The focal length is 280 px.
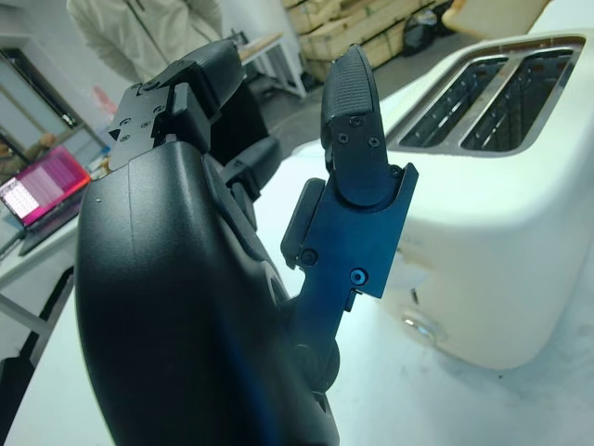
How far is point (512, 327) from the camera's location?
0.432 feet

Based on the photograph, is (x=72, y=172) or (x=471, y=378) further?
(x=72, y=172)

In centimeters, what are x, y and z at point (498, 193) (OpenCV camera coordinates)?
(7.7, -0.8, 10.1)

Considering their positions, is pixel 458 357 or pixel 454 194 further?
pixel 458 357

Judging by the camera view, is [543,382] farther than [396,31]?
No

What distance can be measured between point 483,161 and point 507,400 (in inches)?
5.55

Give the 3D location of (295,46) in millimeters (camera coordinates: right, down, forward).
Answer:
(44, -1346, 2200)

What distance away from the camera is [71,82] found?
2562mm

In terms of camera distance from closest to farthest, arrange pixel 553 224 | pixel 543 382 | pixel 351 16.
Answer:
1. pixel 553 224
2. pixel 543 382
3. pixel 351 16

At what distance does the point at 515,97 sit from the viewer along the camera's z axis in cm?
16.4

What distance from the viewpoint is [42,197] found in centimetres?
90.0

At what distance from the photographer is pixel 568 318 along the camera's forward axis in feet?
0.547

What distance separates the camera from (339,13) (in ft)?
6.215

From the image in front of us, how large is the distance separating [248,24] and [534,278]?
269.3cm

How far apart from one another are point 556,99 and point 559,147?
0.136 feet

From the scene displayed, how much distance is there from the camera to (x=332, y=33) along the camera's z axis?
1829 millimetres

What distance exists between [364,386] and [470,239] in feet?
0.473

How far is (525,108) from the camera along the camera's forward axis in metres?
0.169

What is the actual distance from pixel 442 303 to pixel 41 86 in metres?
3.546

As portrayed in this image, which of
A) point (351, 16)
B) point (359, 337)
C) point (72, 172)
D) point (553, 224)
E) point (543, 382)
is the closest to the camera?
point (553, 224)

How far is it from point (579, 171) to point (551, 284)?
5.6 cm

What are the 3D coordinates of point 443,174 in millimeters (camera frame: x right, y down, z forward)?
(66, -18, 119)

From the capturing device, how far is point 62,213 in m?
0.892
